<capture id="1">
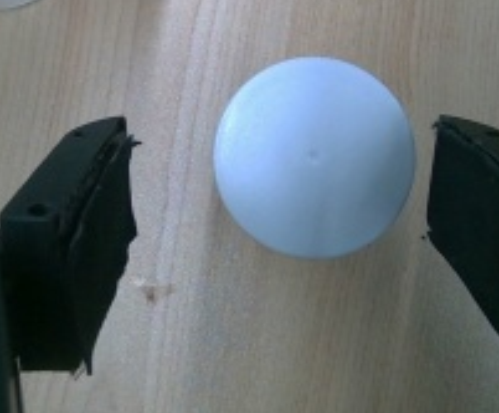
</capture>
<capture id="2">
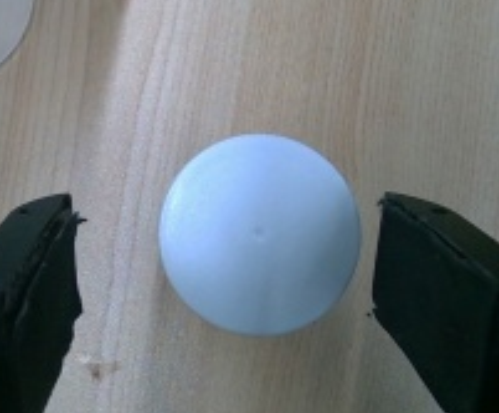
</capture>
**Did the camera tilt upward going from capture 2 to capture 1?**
no

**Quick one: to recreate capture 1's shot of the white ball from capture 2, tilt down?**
yes

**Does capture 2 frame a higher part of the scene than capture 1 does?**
yes

